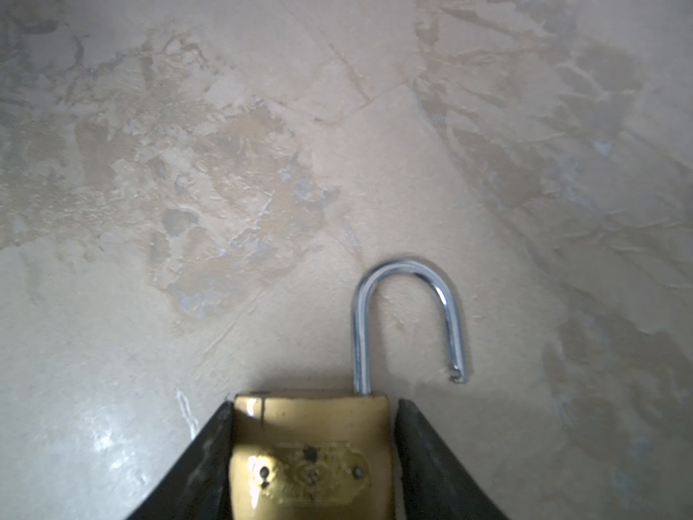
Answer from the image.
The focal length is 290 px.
> How far is the spot at pixel (622, 411) from me, looking through this camera? Report lengths in cm. Round it. Answer in a sentence.
Seen from the camera, the spot at pixel (622, 411) lies at a depth of 11 centimeters.
> Which one is closer up, the spot at pixel (336, 112) or the spot at pixel (575, 447)? Answer in a sentence.
From the camera's viewpoint, the closer of the spot at pixel (336, 112) and the spot at pixel (575, 447) is the spot at pixel (575, 447).
> Does the camera see the spot at pixel (370, 374) at a greater distance than the spot at pixel (283, 160)?
No
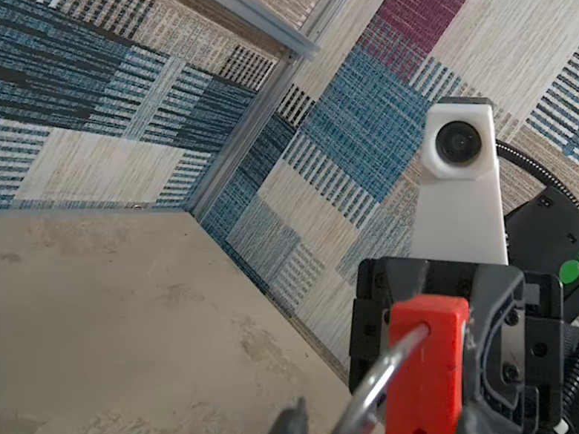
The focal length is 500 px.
> How far is the spot at pixel (284, 375) from me, looking through this camera? Report lengths in cm. Round it. Answer in a sentence.
Seen from the camera, the spot at pixel (284, 375) lies at a depth of 78 centimeters.
> Which one is closer up, the spot at pixel (20, 377) or the spot at pixel (254, 194)? Answer in a sentence.
From the camera's viewpoint, the closer of the spot at pixel (20, 377) and the spot at pixel (254, 194) is the spot at pixel (20, 377).
> Does the camera see the spot at pixel (378, 227) at a greater distance than the spot at pixel (49, 93)?
Yes
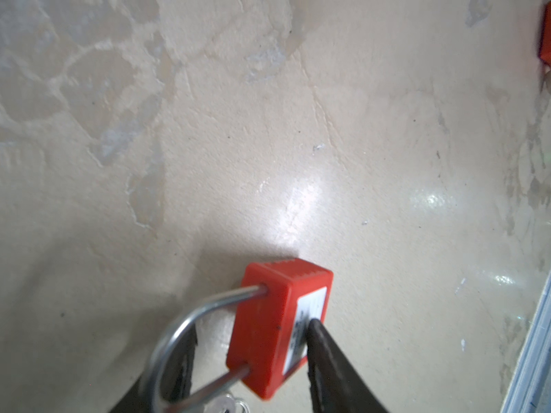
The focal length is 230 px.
> How far is the spot at pixel (447, 375) from me, looking through this camera? Report lengths in cm. Round it. Answer in a sentence.
Seen from the camera, the spot at pixel (447, 375) lies at a depth of 21 centimeters.
> Which one is closer up, the spot at pixel (84, 245) or the spot at pixel (232, 230)? Answer in a sentence.
From the camera's viewpoint, the closer of the spot at pixel (84, 245) and the spot at pixel (232, 230) is the spot at pixel (84, 245).
> Does the camera see the spot at pixel (498, 113) at a greater distance than the spot at pixel (415, 224)?
Yes
